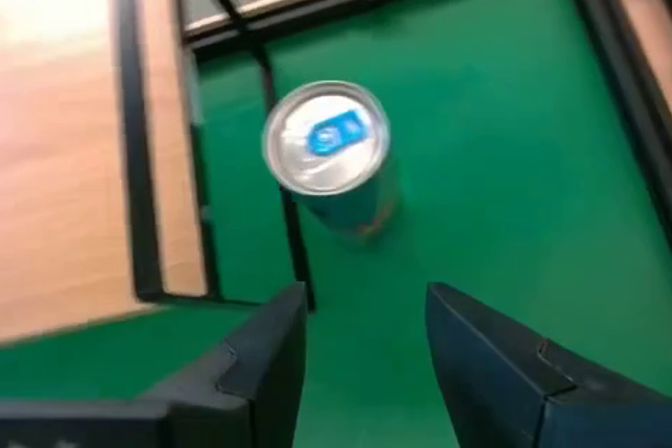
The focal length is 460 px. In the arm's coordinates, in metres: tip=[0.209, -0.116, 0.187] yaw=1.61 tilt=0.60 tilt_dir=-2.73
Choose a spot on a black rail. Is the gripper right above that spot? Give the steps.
Black rail: at (654, 132)
Where the gripper would land: (426, 316)
Offset right in the image ≈ 0.146 m
Offset up in the image ≈ 0.113 m
Image right, in the arm's axes = (cos(yaw), sin(yaw)) = (cos(1.61), sin(1.61)) = (-0.039, 0.999)
Image up, in the arm's axes = (-sin(yaw), cos(yaw)) = (-0.999, -0.039)
Move = offset right * image right + offset up * image up = 0.146 * (-0.039, 0.999) + 0.113 * (-0.999, -0.039) = (-0.119, 0.141) m
Goal = tip + move = (0.209, -0.116) + (-0.119, 0.141) = (0.090, 0.025) m
Distance to move = sqrt((-0.119)^2 + 0.141^2) = 0.185 m
Lined up (within 0.02 m)? 0.185 >= 0.02, so no
